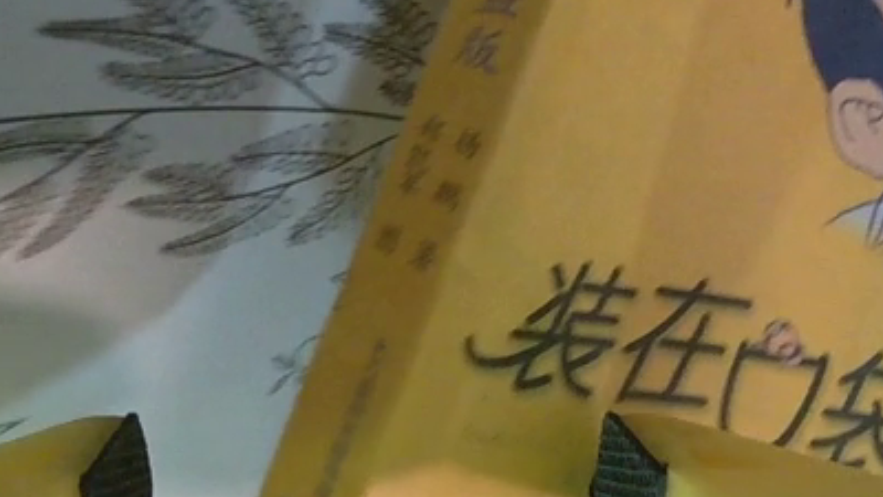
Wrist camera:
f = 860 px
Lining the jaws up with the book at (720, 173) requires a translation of forty millimetres right and twenty-five millimetres up.
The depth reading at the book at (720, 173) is ninety-nine millimetres.
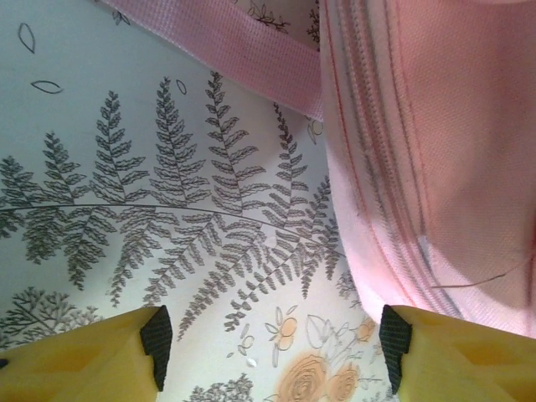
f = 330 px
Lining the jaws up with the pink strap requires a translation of nine millimetres left and sixty-eight millimetres up.
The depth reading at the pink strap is one hundred twenty-six millimetres.
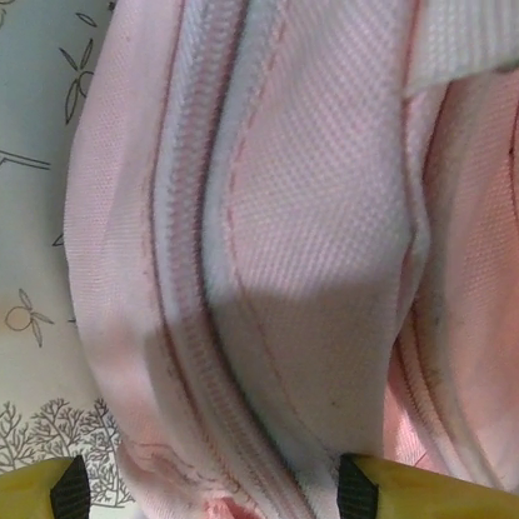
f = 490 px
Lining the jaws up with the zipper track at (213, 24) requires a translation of one millimetre left and seventy-seven millimetres up.
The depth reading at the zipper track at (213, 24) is seventy-two millimetres.
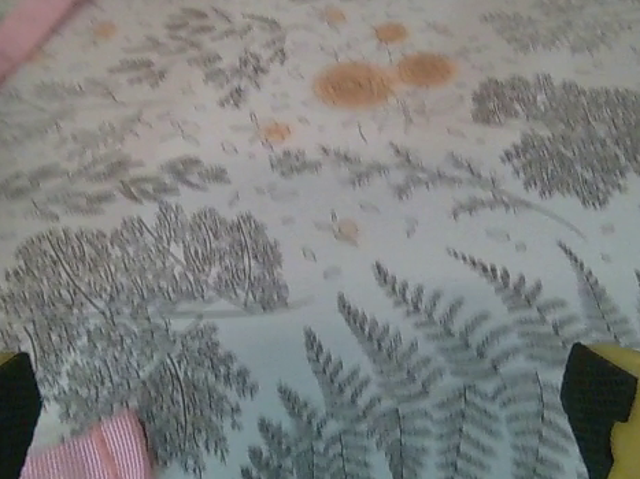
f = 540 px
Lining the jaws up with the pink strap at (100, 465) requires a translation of fifty-eight millimetres left and seventy-two millimetres down.
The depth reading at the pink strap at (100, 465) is one hundred fifty-five millimetres.
